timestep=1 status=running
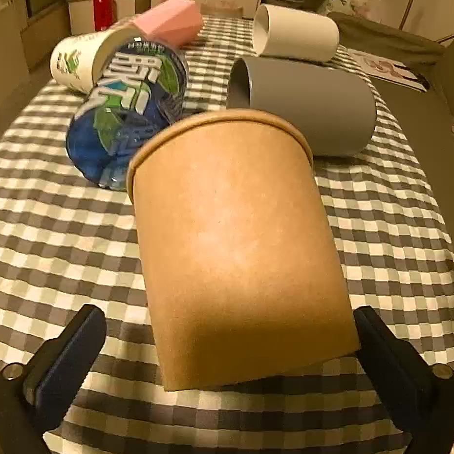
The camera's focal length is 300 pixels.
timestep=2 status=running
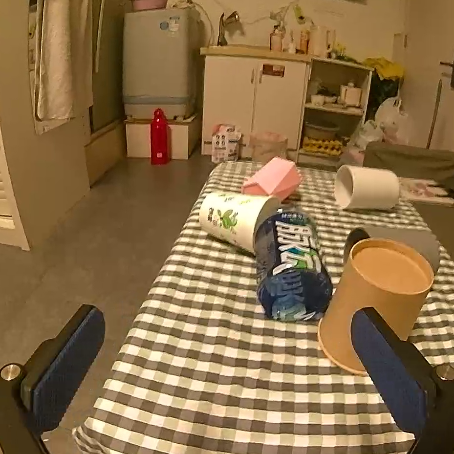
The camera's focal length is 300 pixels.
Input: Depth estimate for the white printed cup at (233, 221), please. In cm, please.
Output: 32.9cm
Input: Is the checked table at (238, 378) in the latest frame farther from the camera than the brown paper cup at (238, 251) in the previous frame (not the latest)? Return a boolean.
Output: true
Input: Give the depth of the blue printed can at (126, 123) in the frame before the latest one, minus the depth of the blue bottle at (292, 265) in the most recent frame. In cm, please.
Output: -9.3cm
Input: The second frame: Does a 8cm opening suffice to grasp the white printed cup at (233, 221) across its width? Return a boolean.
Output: true
